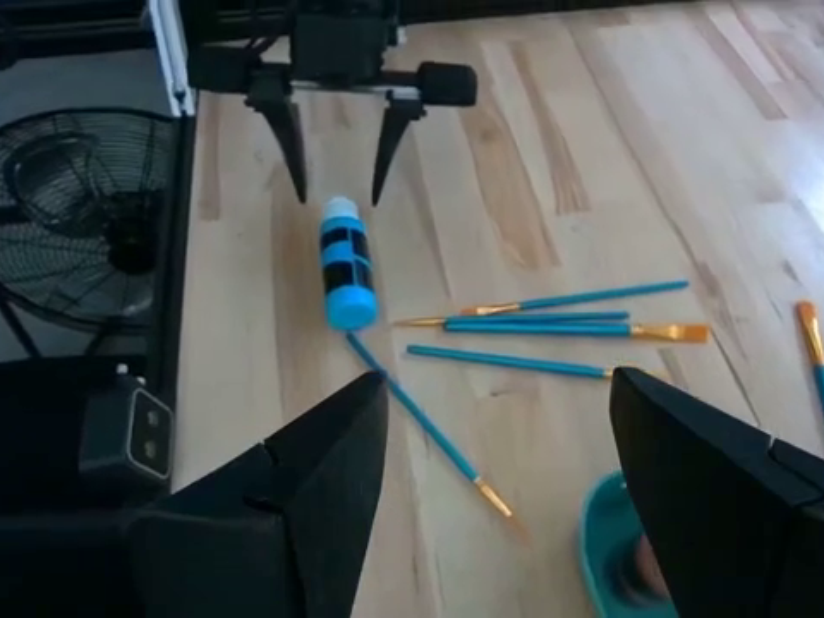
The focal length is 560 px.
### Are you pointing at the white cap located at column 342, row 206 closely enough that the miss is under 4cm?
no

